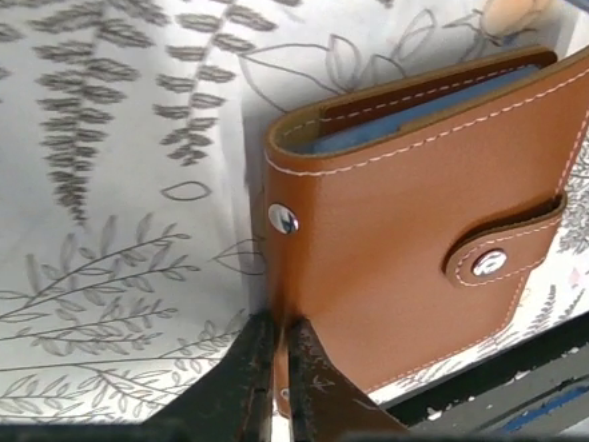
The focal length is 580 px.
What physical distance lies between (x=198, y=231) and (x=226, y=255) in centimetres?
1.1

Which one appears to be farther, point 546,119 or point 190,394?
point 546,119

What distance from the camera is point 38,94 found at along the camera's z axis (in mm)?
86

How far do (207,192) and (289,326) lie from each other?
40 millimetres

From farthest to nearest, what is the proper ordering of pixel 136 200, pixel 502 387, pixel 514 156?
pixel 502 387 > pixel 514 156 > pixel 136 200

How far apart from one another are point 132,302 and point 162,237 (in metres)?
0.018

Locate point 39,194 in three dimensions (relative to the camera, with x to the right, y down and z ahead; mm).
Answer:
(-43, -4, 97)

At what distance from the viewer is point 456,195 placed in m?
0.128

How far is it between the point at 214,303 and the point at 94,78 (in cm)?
6.4

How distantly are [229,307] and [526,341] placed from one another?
0.604 feet

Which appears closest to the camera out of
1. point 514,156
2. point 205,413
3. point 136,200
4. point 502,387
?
point 205,413

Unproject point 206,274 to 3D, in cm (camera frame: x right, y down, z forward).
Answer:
(-2.0, 1.2, 12.8)

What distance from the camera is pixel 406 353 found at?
0.560 ft

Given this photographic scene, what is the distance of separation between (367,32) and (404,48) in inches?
0.40

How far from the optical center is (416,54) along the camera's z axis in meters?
0.115

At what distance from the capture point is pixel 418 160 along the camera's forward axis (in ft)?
0.376

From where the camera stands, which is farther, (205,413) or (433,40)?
(433,40)

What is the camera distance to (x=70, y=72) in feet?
0.284

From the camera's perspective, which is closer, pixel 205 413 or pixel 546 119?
pixel 205 413

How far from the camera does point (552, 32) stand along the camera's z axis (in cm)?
13.0

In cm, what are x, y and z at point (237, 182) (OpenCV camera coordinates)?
(-1.1, -0.8, 11.5)

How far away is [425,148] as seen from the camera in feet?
0.371

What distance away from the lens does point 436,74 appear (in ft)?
0.376
